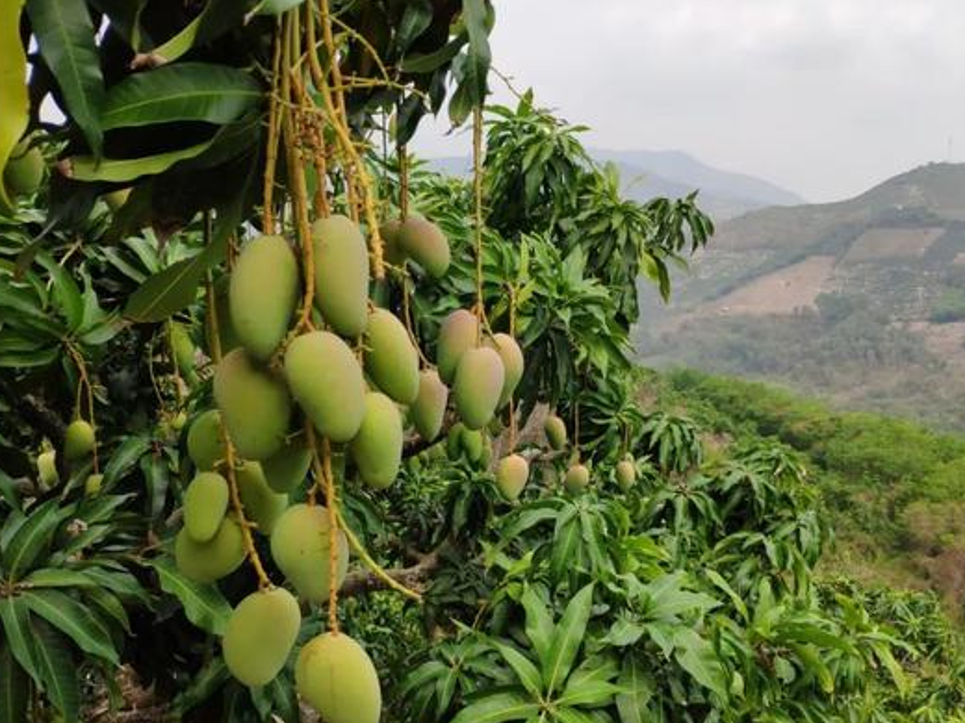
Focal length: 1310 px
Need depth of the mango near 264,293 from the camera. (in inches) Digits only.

40.7

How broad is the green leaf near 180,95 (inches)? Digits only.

1.7

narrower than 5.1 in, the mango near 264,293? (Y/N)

Y

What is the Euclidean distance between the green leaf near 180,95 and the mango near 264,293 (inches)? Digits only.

6.6

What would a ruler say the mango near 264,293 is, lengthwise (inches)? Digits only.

3.9

